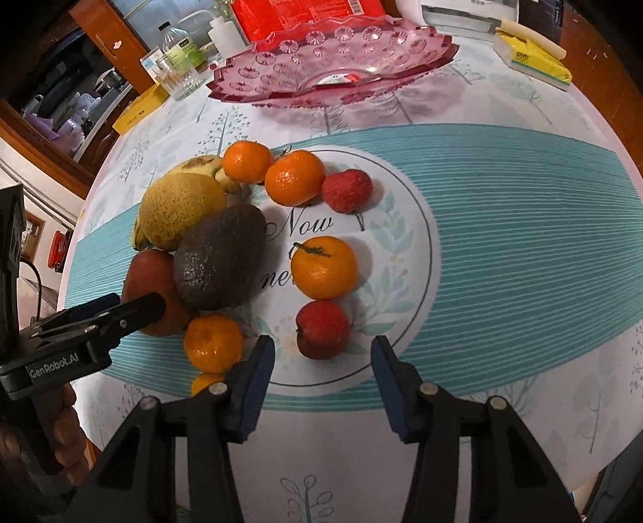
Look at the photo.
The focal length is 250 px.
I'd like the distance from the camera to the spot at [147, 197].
14.2 centimetres
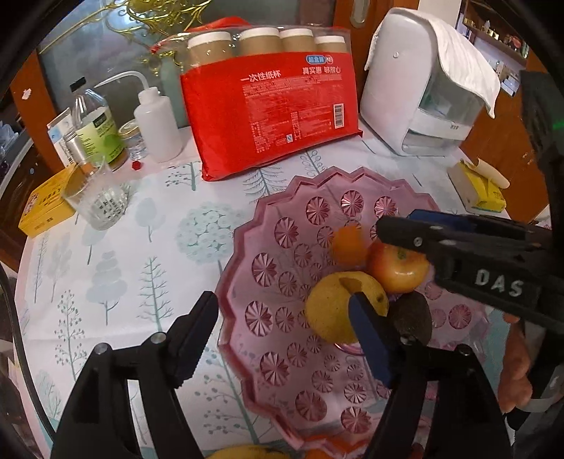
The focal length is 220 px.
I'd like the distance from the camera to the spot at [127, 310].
19.4 centimetres
